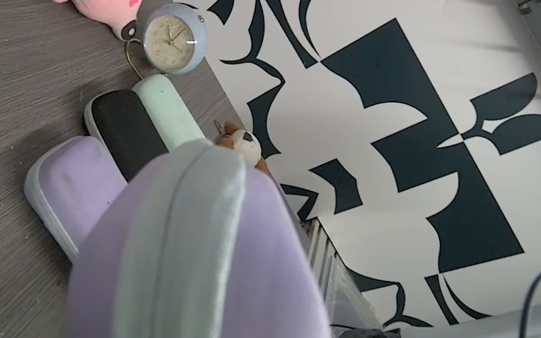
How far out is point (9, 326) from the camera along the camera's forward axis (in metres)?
0.270

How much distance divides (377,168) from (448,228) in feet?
0.492

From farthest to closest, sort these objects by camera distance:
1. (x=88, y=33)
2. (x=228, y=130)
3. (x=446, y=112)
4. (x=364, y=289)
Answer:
(x=364, y=289), (x=446, y=112), (x=228, y=130), (x=88, y=33)

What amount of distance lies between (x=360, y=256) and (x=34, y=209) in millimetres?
682

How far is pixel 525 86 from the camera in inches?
27.05

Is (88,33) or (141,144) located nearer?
(141,144)

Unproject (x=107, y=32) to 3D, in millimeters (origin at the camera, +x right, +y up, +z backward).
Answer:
(-214, 168, -482)

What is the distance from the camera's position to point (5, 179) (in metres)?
0.297

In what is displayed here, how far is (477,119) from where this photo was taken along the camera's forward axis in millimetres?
721

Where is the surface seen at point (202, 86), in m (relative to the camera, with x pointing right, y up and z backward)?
(-0.116, 0.133, -0.667)

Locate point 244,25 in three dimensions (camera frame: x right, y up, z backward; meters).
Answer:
(-0.050, 0.253, -0.736)

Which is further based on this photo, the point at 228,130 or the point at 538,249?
the point at 538,249

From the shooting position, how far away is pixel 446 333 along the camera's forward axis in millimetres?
493

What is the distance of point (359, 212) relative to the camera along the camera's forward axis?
83.4 centimetres

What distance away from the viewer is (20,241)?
0.968ft

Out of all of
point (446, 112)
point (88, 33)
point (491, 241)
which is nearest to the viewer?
point (88, 33)

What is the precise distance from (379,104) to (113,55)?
46.8cm

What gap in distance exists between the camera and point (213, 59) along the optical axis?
30.51 inches

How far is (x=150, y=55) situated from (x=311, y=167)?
41.7cm

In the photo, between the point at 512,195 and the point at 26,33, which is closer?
the point at 26,33

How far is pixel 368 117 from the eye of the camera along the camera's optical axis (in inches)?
29.84

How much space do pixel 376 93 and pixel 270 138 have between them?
0.207 m

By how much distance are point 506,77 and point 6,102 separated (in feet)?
2.281
